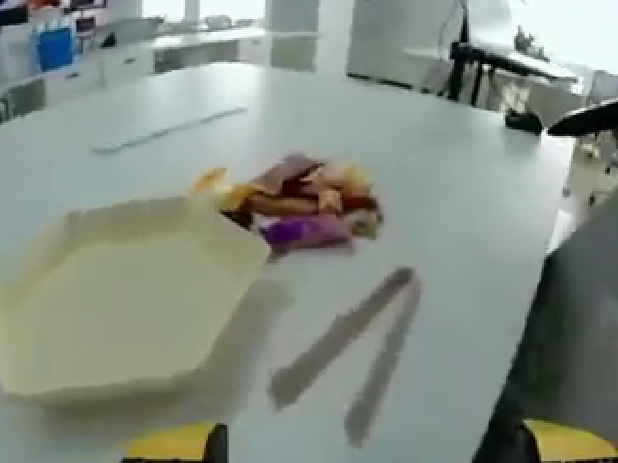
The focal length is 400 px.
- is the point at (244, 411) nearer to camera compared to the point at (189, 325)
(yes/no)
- yes
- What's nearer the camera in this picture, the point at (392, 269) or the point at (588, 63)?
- Should be the point at (392, 269).
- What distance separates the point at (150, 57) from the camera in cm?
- Somewhere near 231.8 cm.
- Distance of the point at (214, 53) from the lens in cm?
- About 312.3 cm.
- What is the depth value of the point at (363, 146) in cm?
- 55.5 cm, roughly.
